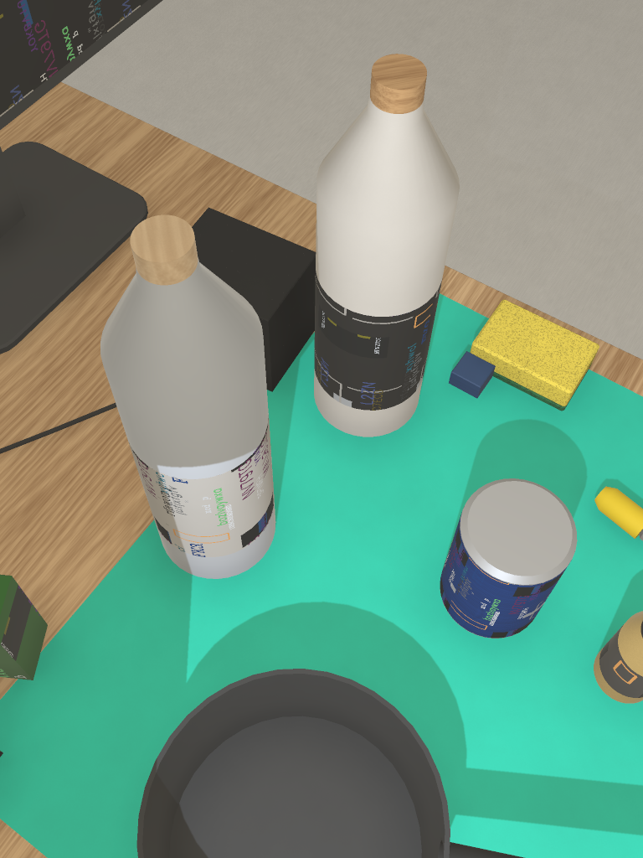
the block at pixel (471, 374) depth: 74.0 centimetres
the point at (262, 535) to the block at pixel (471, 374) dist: 22.7 centimetres
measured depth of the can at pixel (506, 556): 55.6 centimetres
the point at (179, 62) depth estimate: 239.1 centimetres
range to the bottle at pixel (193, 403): 46.4 centimetres
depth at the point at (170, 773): 53.4 centimetres
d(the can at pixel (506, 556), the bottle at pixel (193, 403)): 22.3 centimetres
